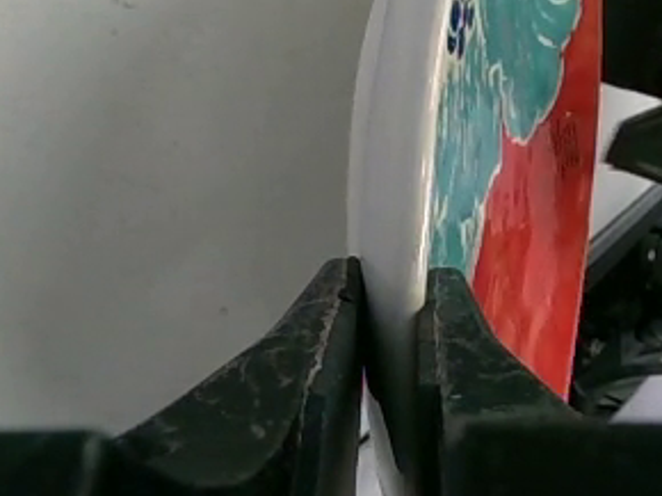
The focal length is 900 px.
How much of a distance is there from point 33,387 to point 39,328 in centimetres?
1.3

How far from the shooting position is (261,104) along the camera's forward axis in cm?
25.2

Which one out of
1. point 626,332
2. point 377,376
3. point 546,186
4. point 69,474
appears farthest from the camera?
point 626,332

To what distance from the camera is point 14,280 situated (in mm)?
202

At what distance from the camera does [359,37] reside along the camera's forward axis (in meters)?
0.28

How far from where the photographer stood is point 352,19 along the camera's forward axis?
0.914 feet

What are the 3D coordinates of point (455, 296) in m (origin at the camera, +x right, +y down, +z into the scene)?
(0.017, 0.007, 0.124)

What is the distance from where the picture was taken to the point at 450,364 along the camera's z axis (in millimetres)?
97

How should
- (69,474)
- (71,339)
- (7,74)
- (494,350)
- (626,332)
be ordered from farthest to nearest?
1. (626,332)
2. (71,339)
3. (7,74)
4. (494,350)
5. (69,474)

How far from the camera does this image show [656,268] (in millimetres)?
485

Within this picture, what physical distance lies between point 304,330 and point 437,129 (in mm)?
41

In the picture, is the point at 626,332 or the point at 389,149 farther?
the point at 626,332

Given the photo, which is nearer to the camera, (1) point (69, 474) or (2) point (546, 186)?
(1) point (69, 474)

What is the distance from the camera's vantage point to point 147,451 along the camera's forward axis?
7.5 centimetres

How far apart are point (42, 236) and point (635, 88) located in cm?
24.6

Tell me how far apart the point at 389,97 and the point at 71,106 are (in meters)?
0.10

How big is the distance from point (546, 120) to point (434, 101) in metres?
0.16

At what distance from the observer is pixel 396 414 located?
125 millimetres

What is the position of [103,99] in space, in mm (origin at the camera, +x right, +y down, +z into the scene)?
(-52, -35, 212)

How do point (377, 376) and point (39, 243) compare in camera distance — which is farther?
point (39, 243)

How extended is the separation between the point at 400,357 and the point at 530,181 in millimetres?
161

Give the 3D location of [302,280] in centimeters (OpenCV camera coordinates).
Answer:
(-0.8, 0.9, 27.6)

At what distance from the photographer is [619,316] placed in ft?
1.57
